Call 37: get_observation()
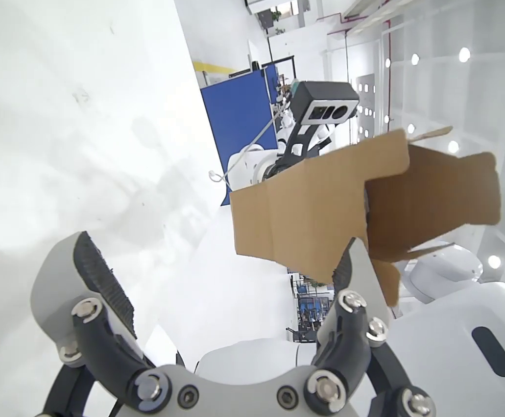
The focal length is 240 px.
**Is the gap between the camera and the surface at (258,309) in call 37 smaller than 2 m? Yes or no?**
No.

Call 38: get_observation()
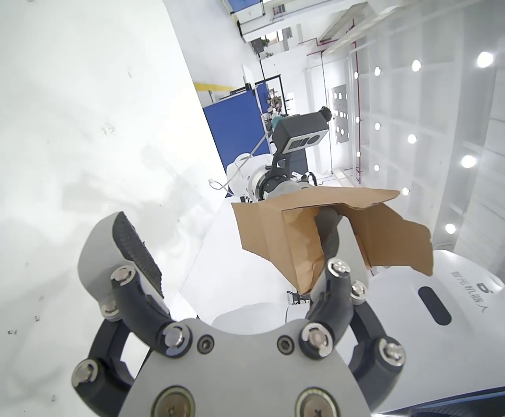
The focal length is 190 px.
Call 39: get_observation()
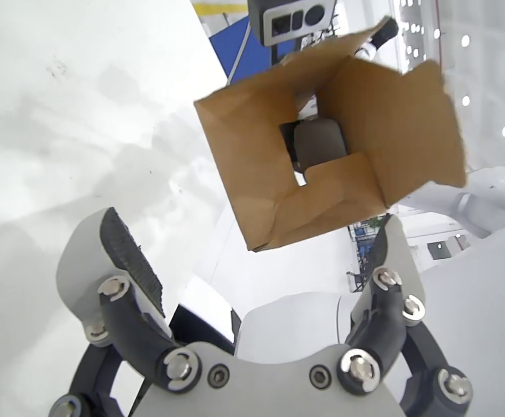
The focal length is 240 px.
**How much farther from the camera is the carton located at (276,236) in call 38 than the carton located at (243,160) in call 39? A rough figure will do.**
0.06 m.

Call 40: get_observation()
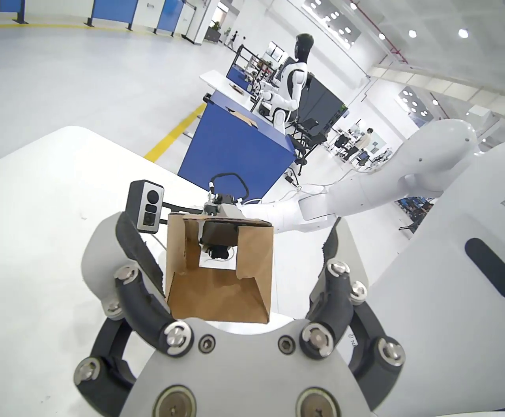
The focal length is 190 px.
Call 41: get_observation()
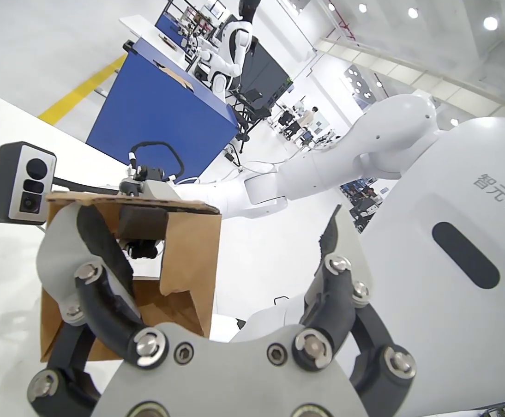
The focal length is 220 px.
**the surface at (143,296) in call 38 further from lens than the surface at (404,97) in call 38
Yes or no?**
No.

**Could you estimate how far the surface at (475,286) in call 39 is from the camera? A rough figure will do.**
0.28 m.

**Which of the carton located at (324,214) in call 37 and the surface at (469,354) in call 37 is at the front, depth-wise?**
The carton located at (324,214) in call 37.

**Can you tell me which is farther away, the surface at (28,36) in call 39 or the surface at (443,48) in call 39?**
The surface at (443,48) in call 39.

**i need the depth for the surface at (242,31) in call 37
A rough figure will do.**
5.10 m.

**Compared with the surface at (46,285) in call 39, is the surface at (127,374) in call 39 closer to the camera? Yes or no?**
No.

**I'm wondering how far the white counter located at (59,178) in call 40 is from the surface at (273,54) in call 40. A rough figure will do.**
6.78 m.

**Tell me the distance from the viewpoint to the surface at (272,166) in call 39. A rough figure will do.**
0.13 m.

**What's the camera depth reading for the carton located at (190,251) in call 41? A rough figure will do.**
0.11 m.

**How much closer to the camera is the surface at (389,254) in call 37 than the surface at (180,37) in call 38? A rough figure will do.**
1.85 m.

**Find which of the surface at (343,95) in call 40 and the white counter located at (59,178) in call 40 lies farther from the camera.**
The surface at (343,95) in call 40.

